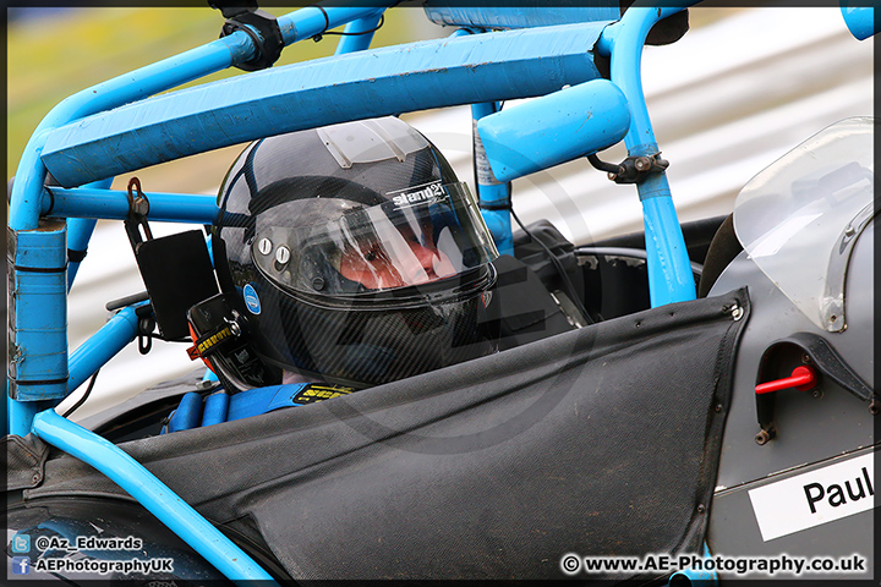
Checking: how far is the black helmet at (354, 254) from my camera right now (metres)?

1.34m.

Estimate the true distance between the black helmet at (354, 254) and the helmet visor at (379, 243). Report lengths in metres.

0.03m.

